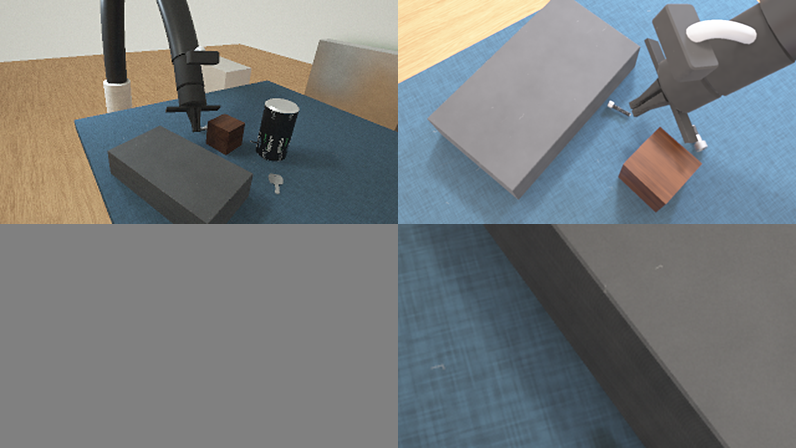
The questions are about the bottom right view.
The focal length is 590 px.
Query: Measure the straight-line distance from the box at 776,304 to the point at 455,382. Measure in inches. Just the number.
Result: 4.0
Query: Out of the point at 714,364 and the point at 615,433, which one is the farther away?
Result: point at 615,433
Query: What's the range from the camera to the box at 776,304 in inches? Just the number.
Result: 6.1
Query: Let me know the depth of the point at 688,258. Measure in inches. Just the number.
Result: 6.2
